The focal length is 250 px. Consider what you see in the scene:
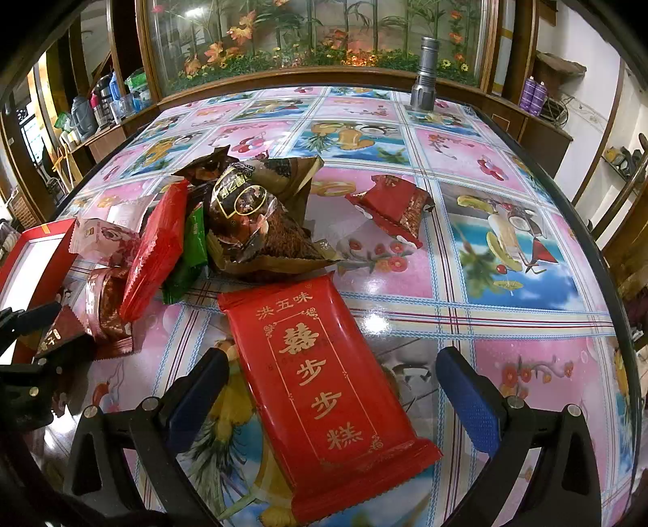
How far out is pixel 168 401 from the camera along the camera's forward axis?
6.2 centimetres

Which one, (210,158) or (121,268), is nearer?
(121,268)

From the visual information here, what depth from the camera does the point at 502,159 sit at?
25.5 centimetres

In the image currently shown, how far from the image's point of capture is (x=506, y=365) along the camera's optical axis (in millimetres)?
105

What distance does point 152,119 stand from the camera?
0.939 m

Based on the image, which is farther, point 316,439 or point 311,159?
point 311,159

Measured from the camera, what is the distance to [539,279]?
137 mm

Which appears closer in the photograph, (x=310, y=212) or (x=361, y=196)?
(x=361, y=196)

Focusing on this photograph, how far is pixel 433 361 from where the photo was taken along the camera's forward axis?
0.365 ft

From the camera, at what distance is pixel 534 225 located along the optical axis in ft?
0.572

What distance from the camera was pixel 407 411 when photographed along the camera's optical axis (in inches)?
3.84

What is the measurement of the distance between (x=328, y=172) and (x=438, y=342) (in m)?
0.167

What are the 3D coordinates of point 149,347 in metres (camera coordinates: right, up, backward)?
(-0.106, -0.040, -0.113)

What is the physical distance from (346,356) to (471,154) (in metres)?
0.299

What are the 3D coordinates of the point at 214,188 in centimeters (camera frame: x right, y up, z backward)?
(-7.2, 5.6, -13.5)

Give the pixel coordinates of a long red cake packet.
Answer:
[324,385]

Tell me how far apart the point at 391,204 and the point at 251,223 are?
8.2cm

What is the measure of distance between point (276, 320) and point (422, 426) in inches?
3.26
